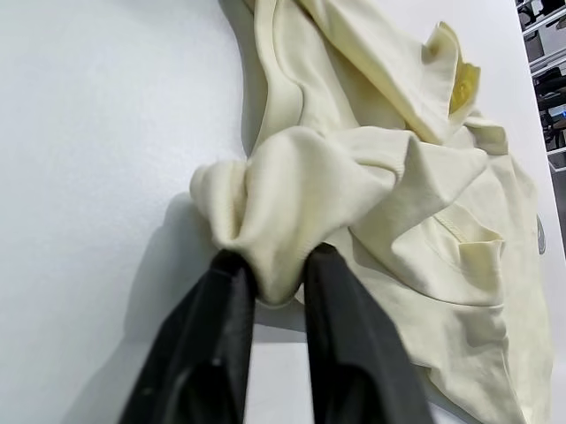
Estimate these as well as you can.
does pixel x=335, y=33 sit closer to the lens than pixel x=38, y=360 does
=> no
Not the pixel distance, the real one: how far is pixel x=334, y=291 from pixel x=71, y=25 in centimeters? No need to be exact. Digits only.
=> 13
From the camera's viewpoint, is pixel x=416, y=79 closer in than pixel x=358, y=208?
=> no
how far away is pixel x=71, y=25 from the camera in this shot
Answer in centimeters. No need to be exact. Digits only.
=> 9
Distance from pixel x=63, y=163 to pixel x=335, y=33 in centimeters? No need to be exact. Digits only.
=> 15
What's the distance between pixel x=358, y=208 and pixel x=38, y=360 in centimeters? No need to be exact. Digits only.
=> 11
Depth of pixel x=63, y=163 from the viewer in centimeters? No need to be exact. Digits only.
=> 9
